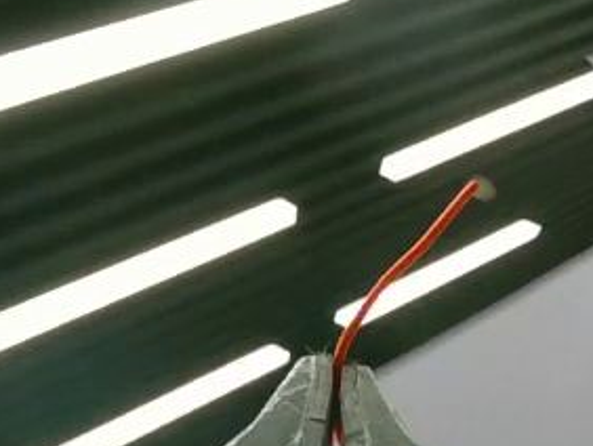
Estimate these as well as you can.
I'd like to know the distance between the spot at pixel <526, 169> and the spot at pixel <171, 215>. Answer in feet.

approx. 6 feet

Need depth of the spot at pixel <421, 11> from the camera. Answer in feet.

approx. 8 feet

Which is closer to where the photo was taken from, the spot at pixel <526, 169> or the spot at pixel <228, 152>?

the spot at pixel <228, 152>

